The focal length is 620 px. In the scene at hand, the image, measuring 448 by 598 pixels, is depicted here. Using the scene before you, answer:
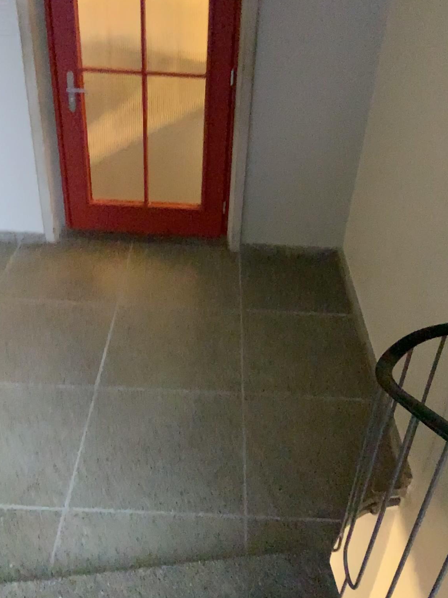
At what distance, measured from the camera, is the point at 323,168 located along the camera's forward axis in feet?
12.6

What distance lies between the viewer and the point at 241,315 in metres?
3.64

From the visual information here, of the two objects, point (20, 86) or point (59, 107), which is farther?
point (59, 107)

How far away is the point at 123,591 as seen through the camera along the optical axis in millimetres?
2157

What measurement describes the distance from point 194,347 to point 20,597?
5.05 feet

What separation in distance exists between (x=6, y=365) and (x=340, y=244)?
223 centimetres

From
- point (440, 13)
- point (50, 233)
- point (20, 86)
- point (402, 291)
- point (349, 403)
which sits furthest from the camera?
point (50, 233)

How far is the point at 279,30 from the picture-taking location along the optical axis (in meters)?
3.34

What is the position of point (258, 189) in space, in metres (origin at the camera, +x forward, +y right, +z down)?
(3.92, 0.22, -0.69)

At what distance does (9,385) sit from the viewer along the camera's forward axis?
3072 mm

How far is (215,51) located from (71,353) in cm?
191

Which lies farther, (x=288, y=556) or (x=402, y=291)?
(x=402, y=291)

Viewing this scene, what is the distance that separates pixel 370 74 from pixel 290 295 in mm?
1363

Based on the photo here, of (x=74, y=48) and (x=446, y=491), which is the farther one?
(x=74, y=48)

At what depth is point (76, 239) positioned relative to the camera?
419 centimetres

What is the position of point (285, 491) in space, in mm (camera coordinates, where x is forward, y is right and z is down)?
(2664, 256, 804)

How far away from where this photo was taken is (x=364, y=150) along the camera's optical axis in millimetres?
3694

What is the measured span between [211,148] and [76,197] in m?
0.95

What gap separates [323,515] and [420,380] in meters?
0.69

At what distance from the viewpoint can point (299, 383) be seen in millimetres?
3208

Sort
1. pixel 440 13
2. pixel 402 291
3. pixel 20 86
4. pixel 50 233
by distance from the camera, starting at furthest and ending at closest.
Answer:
pixel 50 233 > pixel 20 86 > pixel 402 291 > pixel 440 13

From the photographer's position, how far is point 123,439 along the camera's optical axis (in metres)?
2.86

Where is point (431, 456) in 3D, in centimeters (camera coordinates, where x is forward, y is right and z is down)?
(257, 84, 64)
